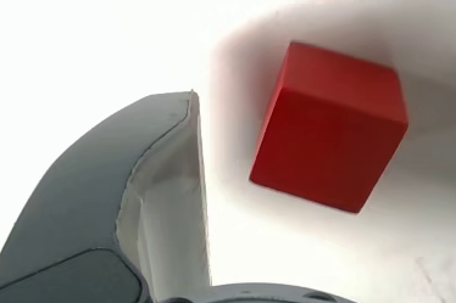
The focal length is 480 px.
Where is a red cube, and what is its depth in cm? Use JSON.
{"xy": [331, 127], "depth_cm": 14.9}
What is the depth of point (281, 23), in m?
0.173
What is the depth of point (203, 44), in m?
0.186
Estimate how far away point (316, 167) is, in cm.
15.8
